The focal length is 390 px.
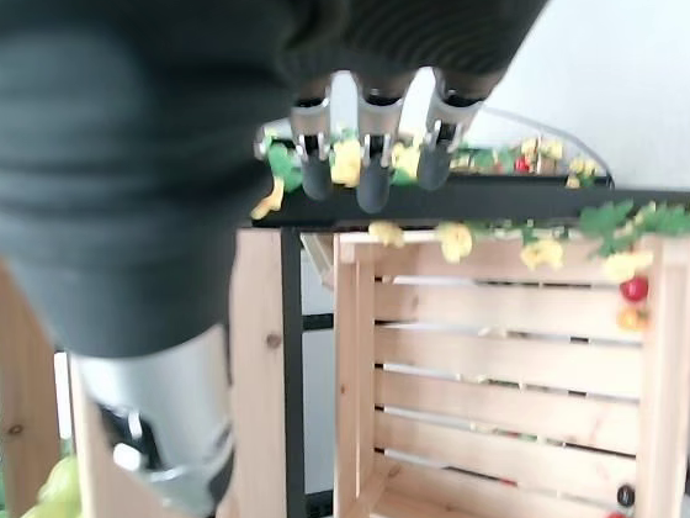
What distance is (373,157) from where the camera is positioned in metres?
0.168

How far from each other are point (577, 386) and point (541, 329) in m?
0.086

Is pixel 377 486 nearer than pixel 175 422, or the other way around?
pixel 175 422

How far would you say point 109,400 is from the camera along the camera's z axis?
0.064 metres

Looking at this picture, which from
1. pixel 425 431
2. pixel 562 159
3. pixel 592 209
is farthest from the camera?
pixel 562 159

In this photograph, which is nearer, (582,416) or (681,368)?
(681,368)

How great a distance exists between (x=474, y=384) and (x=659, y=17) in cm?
91.7

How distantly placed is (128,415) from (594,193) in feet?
1.290

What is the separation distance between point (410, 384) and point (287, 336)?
1.384 feet

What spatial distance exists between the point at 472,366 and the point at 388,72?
573 millimetres

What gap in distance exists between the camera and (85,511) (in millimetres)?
167

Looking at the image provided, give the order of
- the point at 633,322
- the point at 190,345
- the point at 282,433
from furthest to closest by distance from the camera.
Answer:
the point at 633,322, the point at 282,433, the point at 190,345

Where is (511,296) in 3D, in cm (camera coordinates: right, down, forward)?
(23.9, 5.5, 57.3)

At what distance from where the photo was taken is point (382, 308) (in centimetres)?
65.7

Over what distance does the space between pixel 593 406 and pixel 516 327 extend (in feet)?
0.445

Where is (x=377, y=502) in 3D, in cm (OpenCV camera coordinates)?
(5.2, 38.6, 60.0)

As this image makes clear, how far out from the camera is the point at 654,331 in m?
0.462

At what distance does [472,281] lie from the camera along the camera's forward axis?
1.961ft

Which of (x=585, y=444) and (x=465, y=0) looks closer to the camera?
(x=465, y=0)

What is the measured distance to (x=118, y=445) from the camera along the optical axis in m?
0.067

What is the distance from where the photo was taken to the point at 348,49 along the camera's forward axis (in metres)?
0.079

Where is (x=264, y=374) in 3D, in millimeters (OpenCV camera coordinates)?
(-54, 77, 251)

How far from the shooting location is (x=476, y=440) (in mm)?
590
